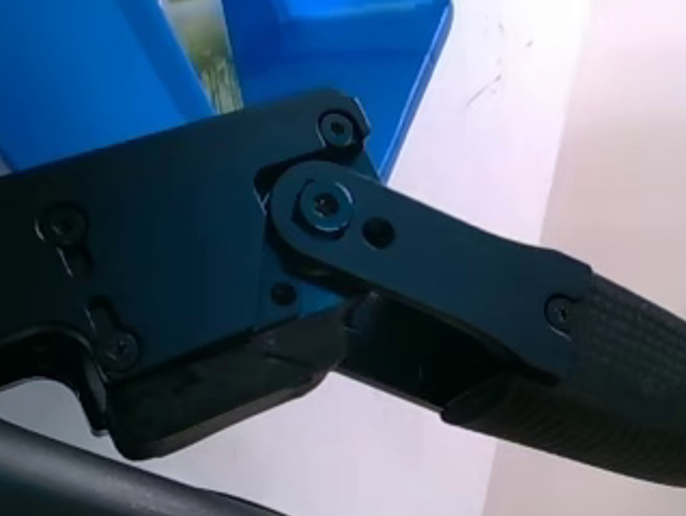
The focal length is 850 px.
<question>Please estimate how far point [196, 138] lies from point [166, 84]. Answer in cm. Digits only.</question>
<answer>9.4</answer>
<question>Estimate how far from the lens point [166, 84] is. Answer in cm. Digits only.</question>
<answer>17.5</answer>
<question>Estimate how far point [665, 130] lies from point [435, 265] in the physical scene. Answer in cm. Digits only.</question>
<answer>78.2</answer>
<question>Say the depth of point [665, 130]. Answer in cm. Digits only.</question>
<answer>80.1</answer>
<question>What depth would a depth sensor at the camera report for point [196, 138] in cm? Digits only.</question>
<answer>8.6</answer>
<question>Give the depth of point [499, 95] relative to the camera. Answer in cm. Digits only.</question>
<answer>50.3</answer>
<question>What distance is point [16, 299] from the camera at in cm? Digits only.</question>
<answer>7.6</answer>
